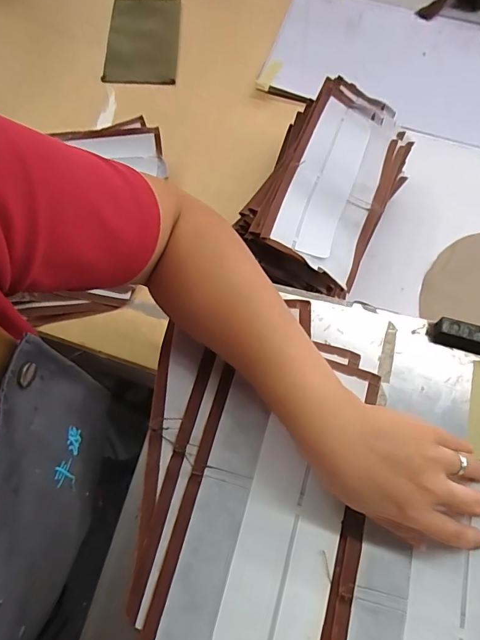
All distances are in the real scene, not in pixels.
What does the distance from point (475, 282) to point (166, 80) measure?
524 mm

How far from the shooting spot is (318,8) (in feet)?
2.473

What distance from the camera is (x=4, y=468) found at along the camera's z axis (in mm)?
207

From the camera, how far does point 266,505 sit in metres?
0.307

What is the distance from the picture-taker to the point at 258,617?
28.1 cm

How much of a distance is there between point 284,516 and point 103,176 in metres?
0.265

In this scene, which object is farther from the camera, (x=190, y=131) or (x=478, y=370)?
(x=190, y=131)

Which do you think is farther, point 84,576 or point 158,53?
point 158,53

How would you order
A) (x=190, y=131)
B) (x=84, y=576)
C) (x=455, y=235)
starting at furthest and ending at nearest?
(x=190, y=131)
(x=455, y=235)
(x=84, y=576)

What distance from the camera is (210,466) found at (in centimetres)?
31.8

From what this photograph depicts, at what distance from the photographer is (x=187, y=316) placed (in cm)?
33.3

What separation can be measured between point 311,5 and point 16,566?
0.891 metres

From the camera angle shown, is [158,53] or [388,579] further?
[158,53]

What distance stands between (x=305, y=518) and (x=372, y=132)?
1.420 ft

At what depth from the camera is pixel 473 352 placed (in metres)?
0.357

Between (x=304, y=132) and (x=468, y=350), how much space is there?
0.997 ft

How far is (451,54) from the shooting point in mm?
701

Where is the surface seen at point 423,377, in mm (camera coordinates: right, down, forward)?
(151, 48, 349)

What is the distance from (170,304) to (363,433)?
0.174 metres

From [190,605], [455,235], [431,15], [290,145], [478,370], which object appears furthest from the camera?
[431,15]

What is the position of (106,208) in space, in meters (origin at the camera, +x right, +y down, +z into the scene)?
(-0.083, -0.069, 0.268)

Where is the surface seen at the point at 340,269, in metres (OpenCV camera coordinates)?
(0.099, -0.050, 0.421)

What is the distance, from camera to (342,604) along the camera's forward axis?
28.7 cm
